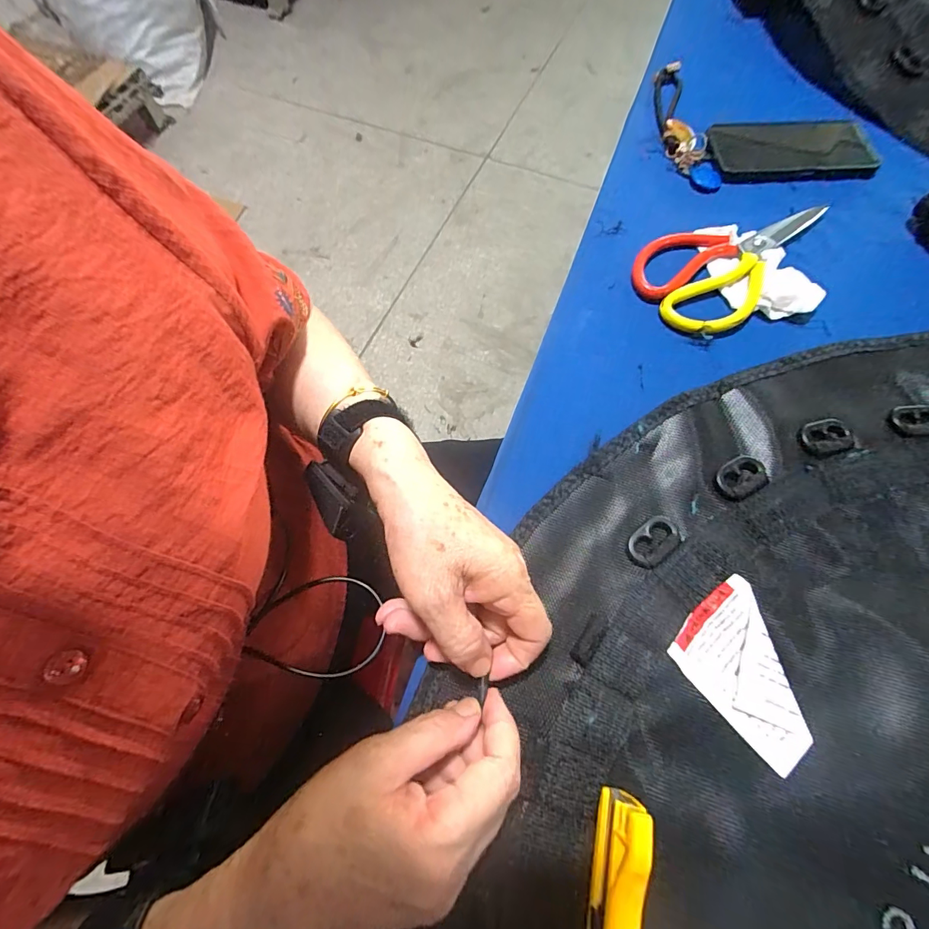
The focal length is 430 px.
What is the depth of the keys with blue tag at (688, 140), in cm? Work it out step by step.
Opposite edges: (662, 67), (705, 194)
Real size parallel to the image plane ≈ 14.8 cm
Size in pixels = sqrt((705 - 662)^2 + (194 - 67)^2) = 134 px
Depth = focal length * real size / size in pixels = 430 * 14.8 / 134 = 47.5 cm
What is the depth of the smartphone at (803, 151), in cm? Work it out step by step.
Opposite edges: (709, 154), (872, 148)
Real size parallel to the image plane ≈ 17.2 cm
Size in pixels = sqrt((872 - 709)^2 + (154 - 148)^2) = 163 px
Depth = focal length * real size / size in pixels = 430 * 17.2 / 163 = 45.4 cm
